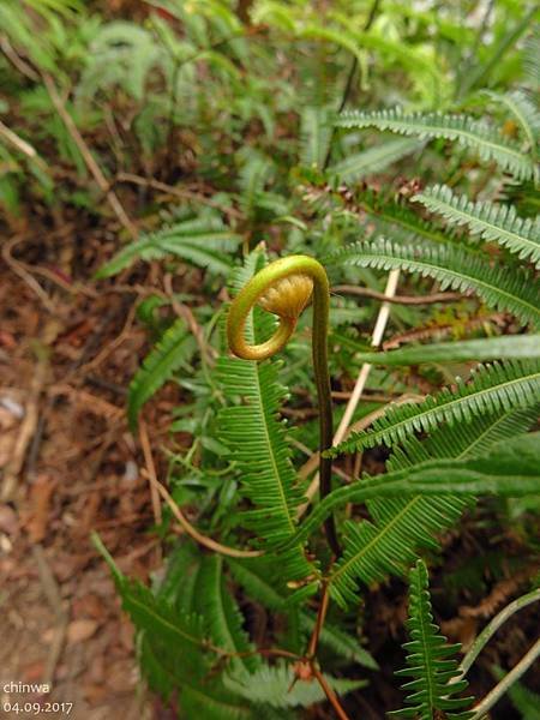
Question: From this photo, how wide is the fiddlehead fern? Tell me briefly.
Answer: 44 millimetres

Question: Please report the distance between the lens and the fern leaflet @ (262, 445). Tell me briefly.
Answer: Looks like 410 millimetres.

Question: Give me the depth of the fiddlehead fern. Answer in a sentence.
Answer: Its depth is about 311 millimetres.

